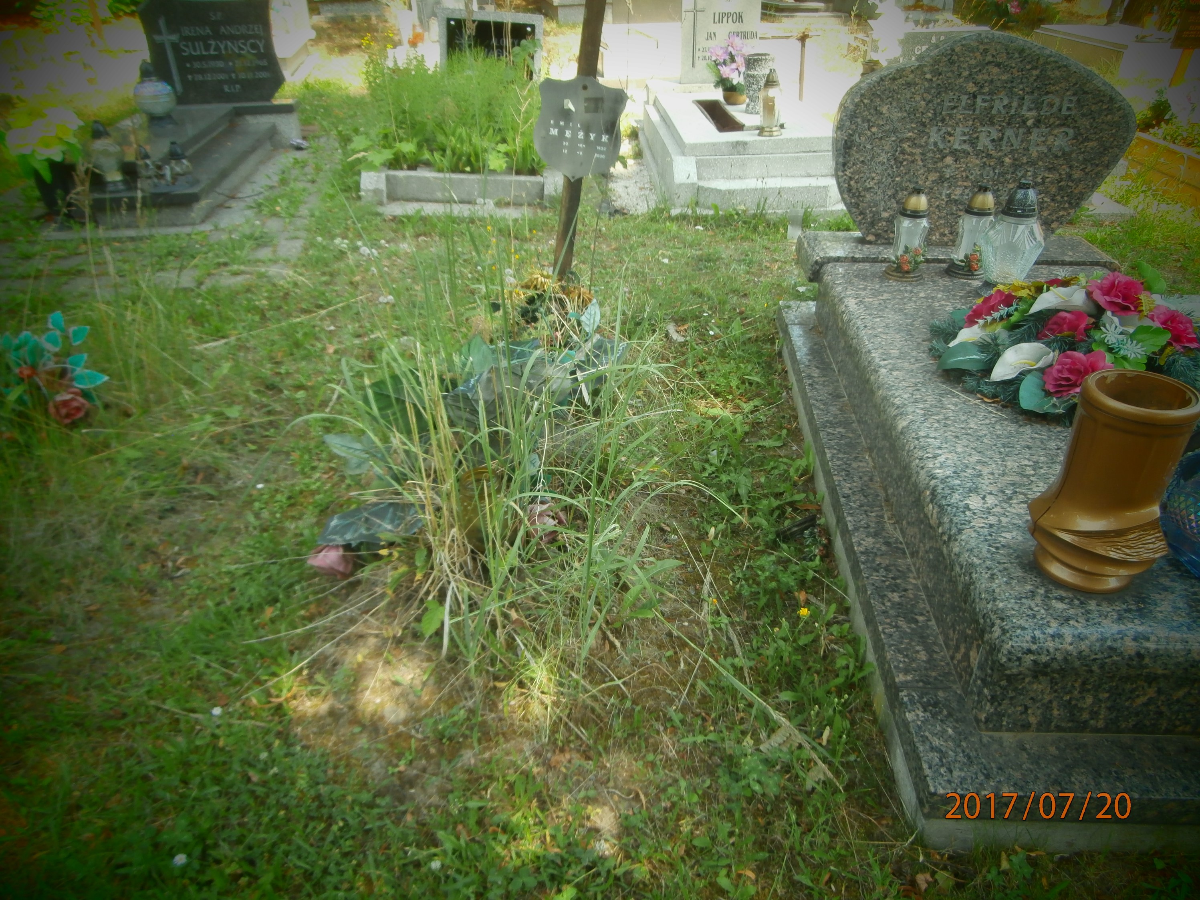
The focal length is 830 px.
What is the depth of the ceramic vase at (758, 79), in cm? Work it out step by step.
Edges: (759, 52), (756, 113)
Actual span ≈ 31.1 cm
Apparent span = √((759 − 756)² + (113 − 52)²) = 61 px
Depth = focal length × actual span ÷ apparent span = 830 × 31.1 ÷ 61 = 423.2 cm
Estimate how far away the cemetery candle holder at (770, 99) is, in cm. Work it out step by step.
Edges: (771, 68), (771, 136)
Actual span ≈ 31.7 cm
Apparent span = 136 − 68 = 68 px
Depth = focal length × actual span ÷ apparent span = 830 × 31.7 ÷ 68 = 386.9 cm
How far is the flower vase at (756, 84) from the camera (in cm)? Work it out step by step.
Edges: (759, 53), (755, 113)
Actual span ≈ 31.0 cm
Apparent span = √((759 − 755)² + (113 − 53)²) = 60 px
Depth = focal length × actual span ÷ apparent span = 830 × 31.0 ÷ 60 = 428.8 cm
